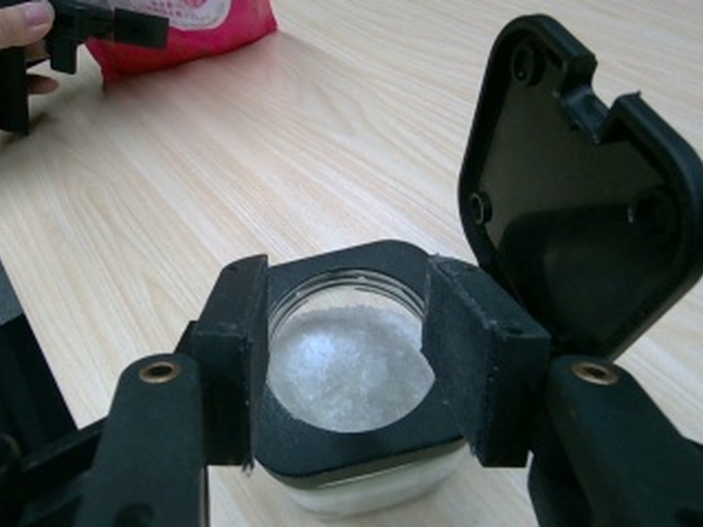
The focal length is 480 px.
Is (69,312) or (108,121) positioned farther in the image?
(108,121)

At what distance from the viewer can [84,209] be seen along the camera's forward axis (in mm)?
308

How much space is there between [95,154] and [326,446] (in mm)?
310

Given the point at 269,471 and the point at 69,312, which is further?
the point at 69,312

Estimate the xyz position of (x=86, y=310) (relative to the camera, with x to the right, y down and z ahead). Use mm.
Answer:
(-152, 27, 260)

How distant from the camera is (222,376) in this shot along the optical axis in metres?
0.073

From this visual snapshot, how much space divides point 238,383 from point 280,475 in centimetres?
6.8

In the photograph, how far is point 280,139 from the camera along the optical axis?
33.9 cm

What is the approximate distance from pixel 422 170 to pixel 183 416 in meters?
0.274

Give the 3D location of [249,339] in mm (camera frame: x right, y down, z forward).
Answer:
(-16, 12, 75)

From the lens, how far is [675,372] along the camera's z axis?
0.749ft

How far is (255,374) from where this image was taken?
0.081 metres

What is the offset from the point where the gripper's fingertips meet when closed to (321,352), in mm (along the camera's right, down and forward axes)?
(-9, 25, 57)

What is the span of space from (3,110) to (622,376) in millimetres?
416

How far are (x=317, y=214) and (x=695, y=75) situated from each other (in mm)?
285

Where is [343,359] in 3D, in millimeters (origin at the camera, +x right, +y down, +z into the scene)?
(-3, 34, 171)

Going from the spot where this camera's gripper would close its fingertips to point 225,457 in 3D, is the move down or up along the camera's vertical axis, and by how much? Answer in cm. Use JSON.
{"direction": "down", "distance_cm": 2.6}

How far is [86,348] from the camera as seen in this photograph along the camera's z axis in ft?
0.807

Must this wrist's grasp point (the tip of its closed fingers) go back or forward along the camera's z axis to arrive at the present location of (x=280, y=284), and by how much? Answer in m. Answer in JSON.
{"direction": "forward", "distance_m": 0.053}

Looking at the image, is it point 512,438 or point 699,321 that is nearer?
point 512,438

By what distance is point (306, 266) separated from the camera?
16.9cm

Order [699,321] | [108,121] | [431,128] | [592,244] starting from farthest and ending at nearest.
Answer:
[108,121] → [431,128] → [699,321] → [592,244]

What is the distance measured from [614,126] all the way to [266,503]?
0.614 feet

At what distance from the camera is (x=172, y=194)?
31.3cm

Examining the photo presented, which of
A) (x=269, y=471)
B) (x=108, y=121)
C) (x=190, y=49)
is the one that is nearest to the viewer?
(x=269, y=471)

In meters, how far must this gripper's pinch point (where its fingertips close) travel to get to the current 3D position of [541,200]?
0.054

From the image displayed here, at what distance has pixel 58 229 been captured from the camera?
299mm
